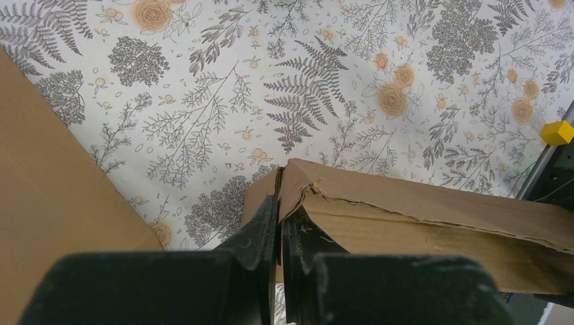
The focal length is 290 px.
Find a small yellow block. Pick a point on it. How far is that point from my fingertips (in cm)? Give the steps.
Where the fingertips would meet: at (284, 202), depth ≈ 14.9 cm
Small yellow block: at (557, 133), depth ≈ 41.8 cm
Ahead = object depth − fingertip depth = 41.8 − 14.9 = 26.9 cm
Right of the fingertips ≈ 39.2 cm
Down from the fingertips ≈ -6.6 cm
Distance = √(ahead² + right² + down²) = √(26.9² + 39.2² + (-6.6)²) = 48.0 cm
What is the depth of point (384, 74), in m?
0.391
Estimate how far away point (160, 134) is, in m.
0.322
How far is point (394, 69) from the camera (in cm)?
39.5
